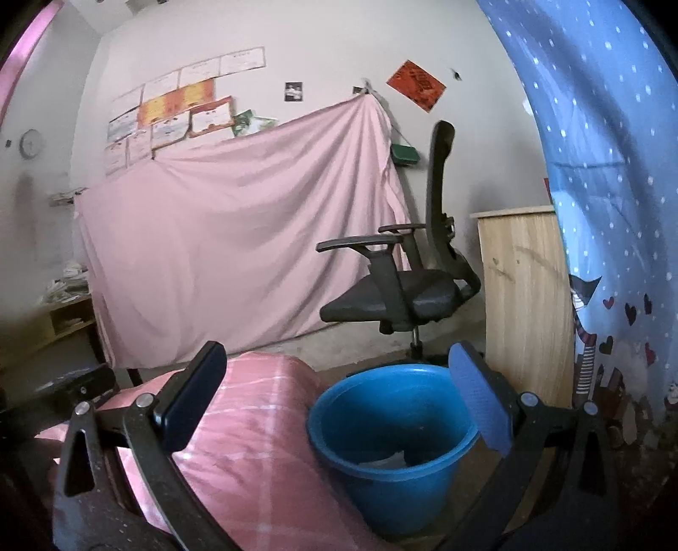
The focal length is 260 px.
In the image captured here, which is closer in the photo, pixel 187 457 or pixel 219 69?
pixel 187 457

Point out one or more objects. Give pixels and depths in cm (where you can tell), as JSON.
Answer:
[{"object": "blue dotted curtain", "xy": [602, 170]}, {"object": "blue plastic bucket", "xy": [394, 449], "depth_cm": 45.3}]

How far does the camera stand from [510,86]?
1.391 m

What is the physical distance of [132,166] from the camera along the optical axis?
3.635 ft

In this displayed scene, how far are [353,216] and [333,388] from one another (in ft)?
3.223

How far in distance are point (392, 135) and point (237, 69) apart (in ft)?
3.426

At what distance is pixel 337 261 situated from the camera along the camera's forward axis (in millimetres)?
1294

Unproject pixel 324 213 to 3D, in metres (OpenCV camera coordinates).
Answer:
(-0.050, -0.280, 1.272)

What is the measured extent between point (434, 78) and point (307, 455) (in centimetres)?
199.1

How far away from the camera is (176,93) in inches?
43.89

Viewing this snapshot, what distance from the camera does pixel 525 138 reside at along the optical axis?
4.715 ft

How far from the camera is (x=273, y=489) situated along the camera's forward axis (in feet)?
0.580

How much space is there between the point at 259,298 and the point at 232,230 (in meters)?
0.369

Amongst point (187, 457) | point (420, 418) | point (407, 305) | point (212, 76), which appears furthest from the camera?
point (212, 76)

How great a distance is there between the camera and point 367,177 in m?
1.263

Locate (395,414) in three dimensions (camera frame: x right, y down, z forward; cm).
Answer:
(12.4, 29.0, 45.6)

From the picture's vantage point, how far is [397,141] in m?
1.315

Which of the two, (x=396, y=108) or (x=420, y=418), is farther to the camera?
(x=396, y=108)
